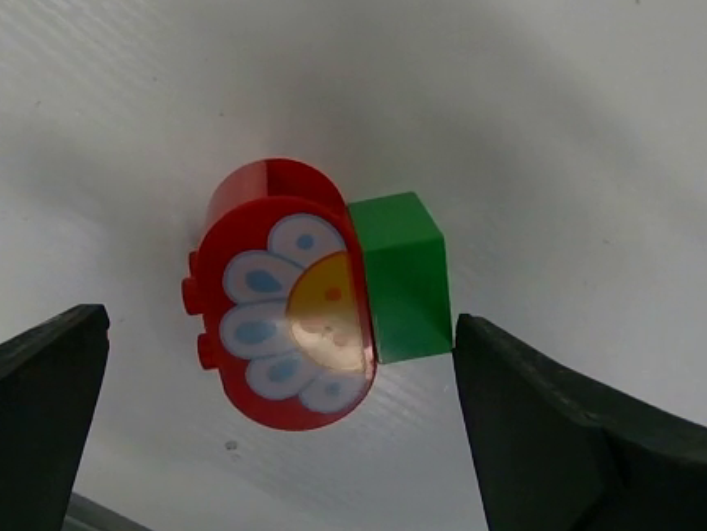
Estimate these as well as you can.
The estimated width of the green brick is 18 mm.
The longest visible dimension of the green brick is 42 mm.
